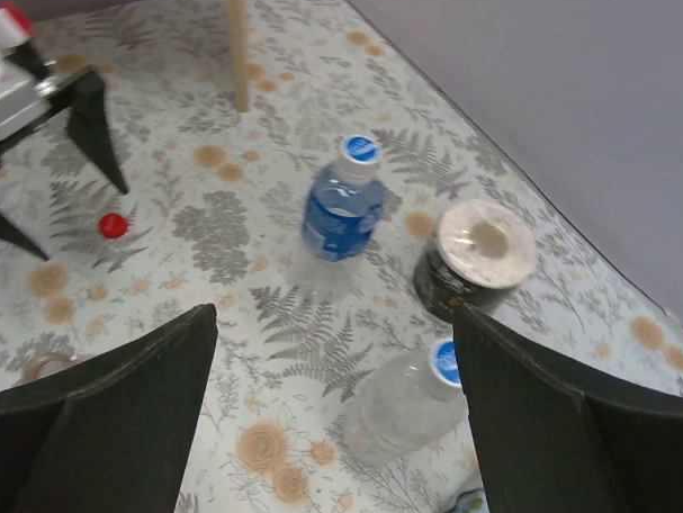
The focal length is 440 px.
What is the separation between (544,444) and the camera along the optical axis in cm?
8.4

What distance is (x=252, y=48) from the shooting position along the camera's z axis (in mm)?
701

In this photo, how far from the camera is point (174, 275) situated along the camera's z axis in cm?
48.4

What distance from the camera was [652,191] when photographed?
50.2cm

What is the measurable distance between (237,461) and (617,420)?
395 mm

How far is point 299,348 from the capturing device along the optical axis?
0.457 metres

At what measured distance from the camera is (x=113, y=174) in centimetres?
40.6

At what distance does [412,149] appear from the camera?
2.050 ft

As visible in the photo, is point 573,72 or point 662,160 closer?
point 662,160

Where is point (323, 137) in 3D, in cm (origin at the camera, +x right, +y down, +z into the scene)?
(-2.5, -16.5, 61.7)

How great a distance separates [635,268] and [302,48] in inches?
22.92

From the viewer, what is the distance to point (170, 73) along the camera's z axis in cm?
65.1

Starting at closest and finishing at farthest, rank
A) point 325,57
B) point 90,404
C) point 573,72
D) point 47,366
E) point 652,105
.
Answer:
point 90,404
point 47,366
point 652,105
point 573,72
point 325,57

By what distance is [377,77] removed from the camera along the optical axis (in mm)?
699

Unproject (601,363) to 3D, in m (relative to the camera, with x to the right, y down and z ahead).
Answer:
(0.288, 0.119, 0.487)

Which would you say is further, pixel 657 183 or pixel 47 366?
pixel 657 183

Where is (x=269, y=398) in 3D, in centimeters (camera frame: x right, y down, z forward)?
(-7.0, 13.8, 42.8)

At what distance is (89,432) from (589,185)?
0.623 metres

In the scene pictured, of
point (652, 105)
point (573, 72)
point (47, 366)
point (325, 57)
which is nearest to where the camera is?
point (47, 366)

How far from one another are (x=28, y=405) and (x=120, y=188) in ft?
1.314

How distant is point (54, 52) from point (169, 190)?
1.080 ft

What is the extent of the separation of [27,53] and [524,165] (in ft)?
1.934

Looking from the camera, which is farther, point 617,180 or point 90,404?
point 617,180
